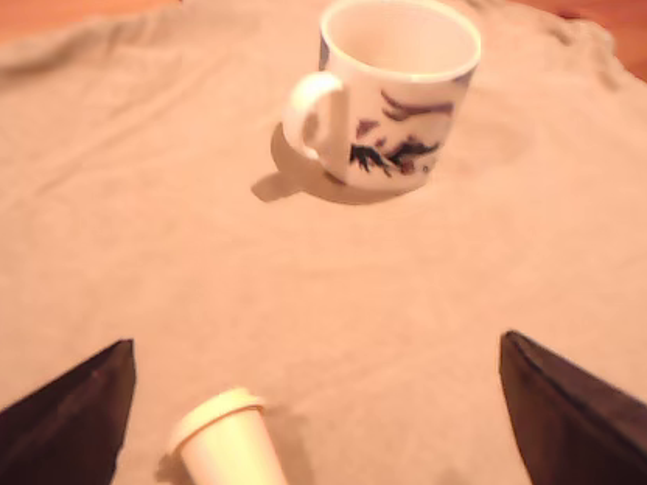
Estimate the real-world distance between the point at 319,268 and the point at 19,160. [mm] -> ~169 mm
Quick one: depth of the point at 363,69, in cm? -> ~32.5 cm
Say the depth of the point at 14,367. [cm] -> ~27.4 cm
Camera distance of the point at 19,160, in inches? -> ~14.2 in
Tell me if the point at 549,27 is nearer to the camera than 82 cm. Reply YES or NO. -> YES
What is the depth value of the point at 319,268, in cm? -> ~33.6 cm
